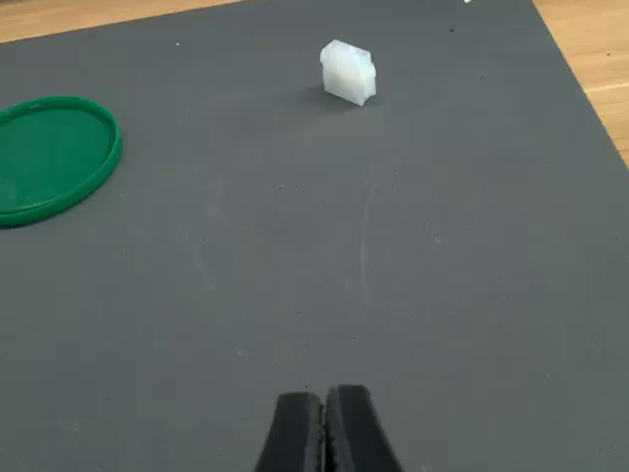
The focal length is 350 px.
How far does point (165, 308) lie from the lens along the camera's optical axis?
19.8cm

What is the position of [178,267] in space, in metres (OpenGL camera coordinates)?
(-0.088, -0.020, -0.213)

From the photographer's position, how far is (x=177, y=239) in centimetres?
22.2

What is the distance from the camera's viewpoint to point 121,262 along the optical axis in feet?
0.682

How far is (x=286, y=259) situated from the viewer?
0.734ft

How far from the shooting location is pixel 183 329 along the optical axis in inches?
7.63

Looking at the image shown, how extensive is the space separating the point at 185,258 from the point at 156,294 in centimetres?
3.1

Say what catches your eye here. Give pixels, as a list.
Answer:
- white terminal (348, 72)
- green lid (31, 158)

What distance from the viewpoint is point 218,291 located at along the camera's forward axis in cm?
20.9

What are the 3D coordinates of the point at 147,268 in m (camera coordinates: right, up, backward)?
(-0.112, -0.021, -0.209)

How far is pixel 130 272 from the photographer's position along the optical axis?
8.11 inches

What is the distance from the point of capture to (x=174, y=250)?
8.60 inches
